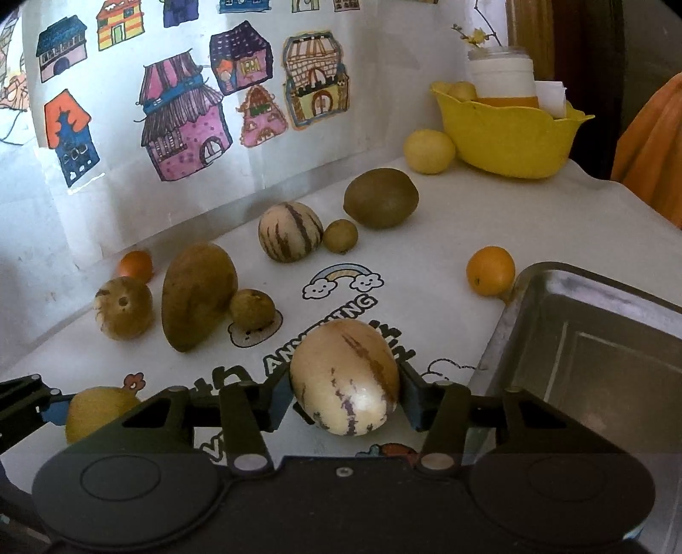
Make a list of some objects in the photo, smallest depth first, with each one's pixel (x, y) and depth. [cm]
yellow lemon: [91, 409], 11.0 cm
orange fruit: [490, 272], 19.6 cm
small brown kiwi: [251, 310], 19.8 cm
orange fruit: [137, 264], 24.6 cm
small brown kiwi: [340, 236], 25.4 cm
small brown kiwi: [379, 198], 26.1 cm
white jar: [501, 76], 27.0 cm
orange cloth: [533, 102], 28.0 cm
yellow plastic basket: [522, 142], 28.3 cm
yellow lemon: [463, 91], 33.5 cm
yellow lemon: [426, 151], 34.3 cm

